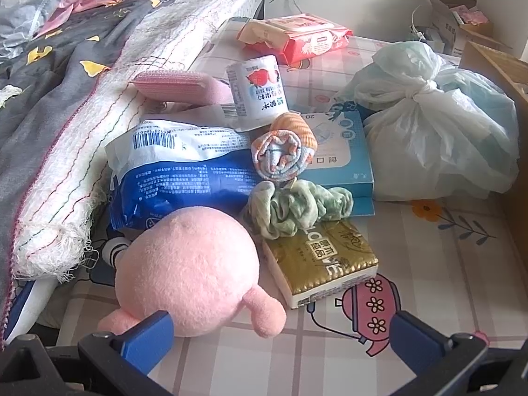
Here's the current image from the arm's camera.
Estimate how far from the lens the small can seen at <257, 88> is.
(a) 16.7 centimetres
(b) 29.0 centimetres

(b) 29.0 centimetres

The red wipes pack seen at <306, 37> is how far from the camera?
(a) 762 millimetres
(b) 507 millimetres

(b) 507 millimetres

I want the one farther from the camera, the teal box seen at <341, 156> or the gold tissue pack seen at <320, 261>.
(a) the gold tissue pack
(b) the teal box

(b) the teal box

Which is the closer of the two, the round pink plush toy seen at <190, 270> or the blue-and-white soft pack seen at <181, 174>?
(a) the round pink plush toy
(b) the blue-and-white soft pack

(a) the round pink plush toy

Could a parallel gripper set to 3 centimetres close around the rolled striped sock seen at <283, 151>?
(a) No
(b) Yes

(a) No

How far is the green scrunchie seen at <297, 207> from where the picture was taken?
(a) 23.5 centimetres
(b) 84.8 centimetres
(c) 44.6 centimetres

(a) 23.5 centimetres

